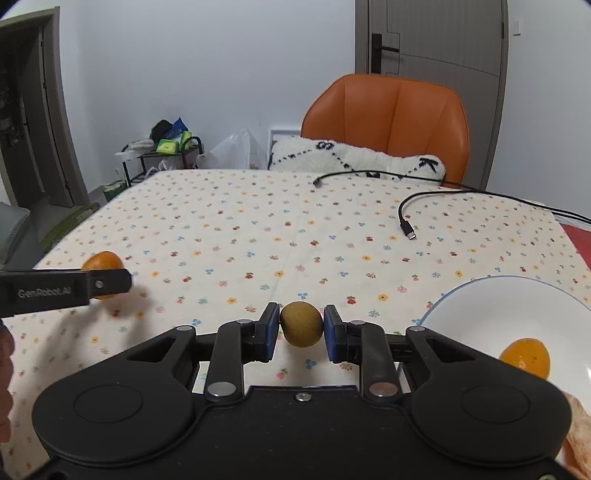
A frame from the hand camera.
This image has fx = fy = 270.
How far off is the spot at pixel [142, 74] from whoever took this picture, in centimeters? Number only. 145.4
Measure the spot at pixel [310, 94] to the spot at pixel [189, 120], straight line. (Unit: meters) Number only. 0.841
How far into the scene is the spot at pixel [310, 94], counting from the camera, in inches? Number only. 55.6
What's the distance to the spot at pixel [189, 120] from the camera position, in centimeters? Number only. 162.6
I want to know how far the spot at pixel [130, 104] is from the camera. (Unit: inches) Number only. 63.1
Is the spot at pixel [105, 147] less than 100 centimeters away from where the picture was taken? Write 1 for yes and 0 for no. 0
